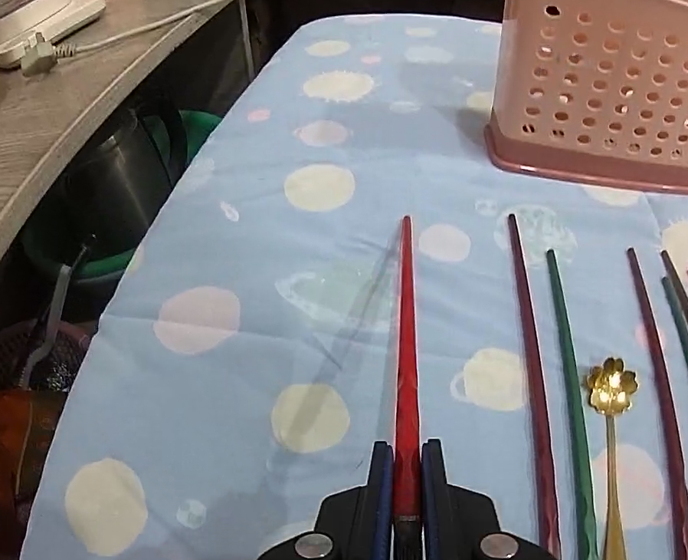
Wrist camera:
Which one is closer up, the spot at (x=515, y=21) or the spot at (x=38, y=558)? Tell me briefly.
the spot at (x=38, y=558)
Which one is closer up, the spot at (x=161, y=220) or the spot at (x=450, y=6)? Tell me briefly.
the spot at (x=161, y=220)
Which one is closer up, the spot at (x=453, y=362) or the spot at (x=564, y=98)? Tell me briefly.
the spot at (x=453, y=362)
If I'm looking through this camera, how far away is the spot at (x=448, y=400)? Tell me briefly.
Depth: 20.4 cm.
